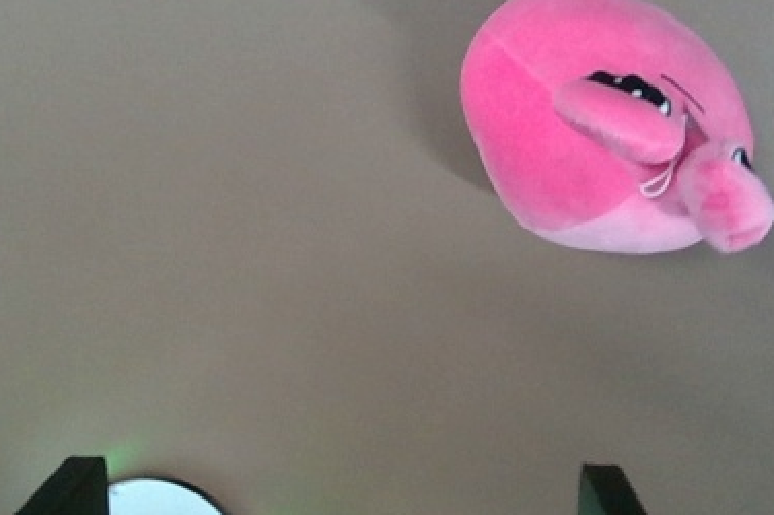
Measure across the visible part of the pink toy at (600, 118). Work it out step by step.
Real size ≈ 15.5 cm
Edges: (468, 118), (748, 118)
Size in the image = 748 − 468 = 280 px
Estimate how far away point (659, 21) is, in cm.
43.1
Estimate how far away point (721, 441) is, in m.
0.597
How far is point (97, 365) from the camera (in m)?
0.650
